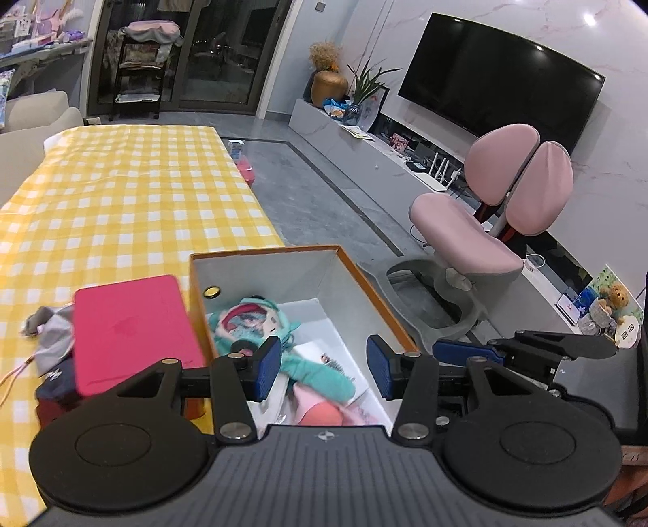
Checking: how far is point column 456, row 275 from my camera right now? Tell me briefly.
Answer:
It's 1.25 meters away.
Figure out the depth difference between point column 303, row 154 and the closer point column 195, row 316
Tell me briefly.
Answer:
Point column 303, row 154 is 1.85 meters farther back.
How far does the camera sit from point column 390, row 247? Tell me briefly.
Answer:
The camera is 1.54 meters from point column 390, row 247.
Distance, point column 390, row 247 to point column 229, row 34? Tell me briefly.
Answer:
Close to 2.43 meters.
delta depth point column 229, row 34 vs point column 585, row 233? Tell me briefly.
Answer:
My estimate is 0.96 meters.
How far is it from point column 456, row 275 over to point column 303, row 154? Tell me briefly.
Answer:
Best guess: 1.49 meters.
depth of point column 447, row 131
Tell me briefly.
Answer:
1.61 meters, roughly.
